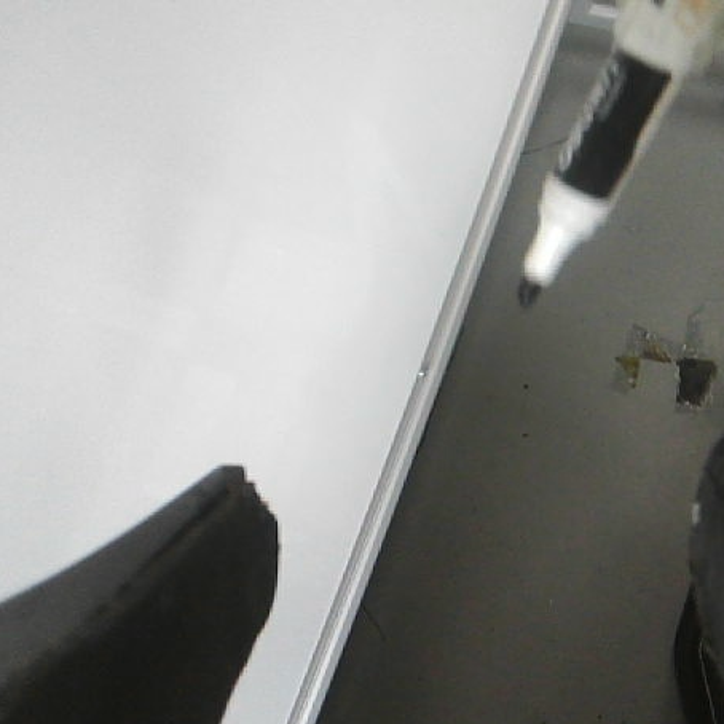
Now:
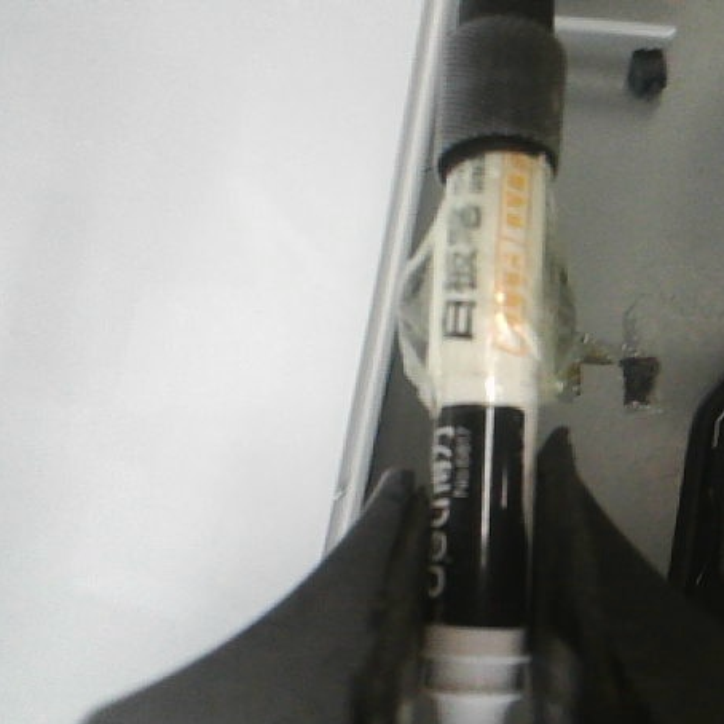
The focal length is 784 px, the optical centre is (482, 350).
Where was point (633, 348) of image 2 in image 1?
[693, 350]
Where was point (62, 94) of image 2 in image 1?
out of view
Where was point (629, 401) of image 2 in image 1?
[681, 400]
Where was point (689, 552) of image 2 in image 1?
hidden
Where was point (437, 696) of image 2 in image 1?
moved
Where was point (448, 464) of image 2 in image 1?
moved
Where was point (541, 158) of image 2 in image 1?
moved
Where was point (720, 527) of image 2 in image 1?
out of view
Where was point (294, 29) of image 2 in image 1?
out of view
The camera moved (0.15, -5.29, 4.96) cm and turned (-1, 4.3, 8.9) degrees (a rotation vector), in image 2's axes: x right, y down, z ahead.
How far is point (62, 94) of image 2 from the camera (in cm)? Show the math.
Match in image 1: out of view, so can't triangulate
Depth by eye ≈ 27.5 cm
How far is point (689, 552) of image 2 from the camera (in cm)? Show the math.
Match in image 1: hidden, so can't triangulate
Depth by eye ≈ 84.6 cm
